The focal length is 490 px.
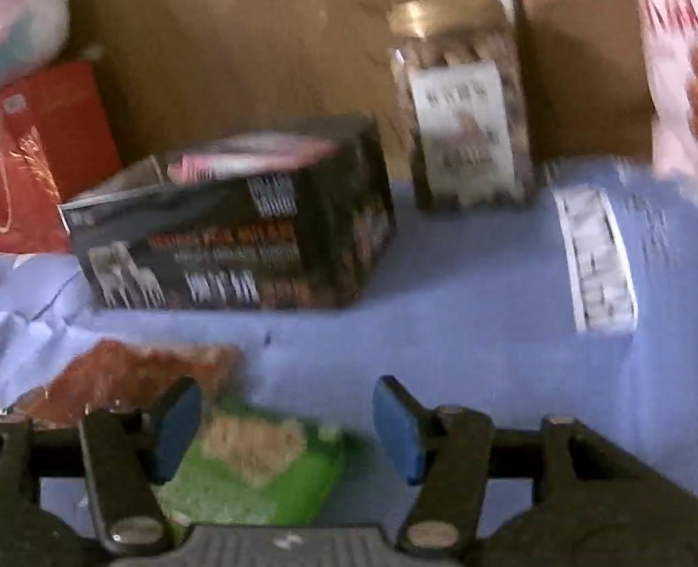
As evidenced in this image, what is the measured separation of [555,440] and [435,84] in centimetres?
27.7

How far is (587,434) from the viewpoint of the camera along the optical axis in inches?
3.27

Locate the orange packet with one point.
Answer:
[138, 375]

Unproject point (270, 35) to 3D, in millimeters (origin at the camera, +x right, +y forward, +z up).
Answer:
(-67, 410, 226)

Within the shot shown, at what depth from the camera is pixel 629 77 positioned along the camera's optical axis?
32.0cm

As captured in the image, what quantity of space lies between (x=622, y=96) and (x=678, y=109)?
0.202 feet

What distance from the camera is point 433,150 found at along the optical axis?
1.084 feet

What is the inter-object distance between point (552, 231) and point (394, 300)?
0.359 ft

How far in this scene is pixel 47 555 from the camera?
0.045 metres

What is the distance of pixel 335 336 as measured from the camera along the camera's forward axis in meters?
0.238

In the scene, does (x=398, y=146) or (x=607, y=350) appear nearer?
(x=607, y=350)

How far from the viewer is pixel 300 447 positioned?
0.491 feet

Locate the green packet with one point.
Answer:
(258, 469)

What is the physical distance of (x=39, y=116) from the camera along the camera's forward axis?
386mm

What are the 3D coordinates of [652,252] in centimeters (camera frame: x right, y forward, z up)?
(15.5, 21.9, 1.4)

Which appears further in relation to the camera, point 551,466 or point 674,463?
point 674,463

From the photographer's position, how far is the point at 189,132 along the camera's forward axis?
486mm

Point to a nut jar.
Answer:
(462, 114)

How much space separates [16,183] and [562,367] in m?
0.513

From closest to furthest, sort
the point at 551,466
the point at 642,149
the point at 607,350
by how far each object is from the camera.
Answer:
the point at 551,466 < the point at 607,350 < the point at 642,149
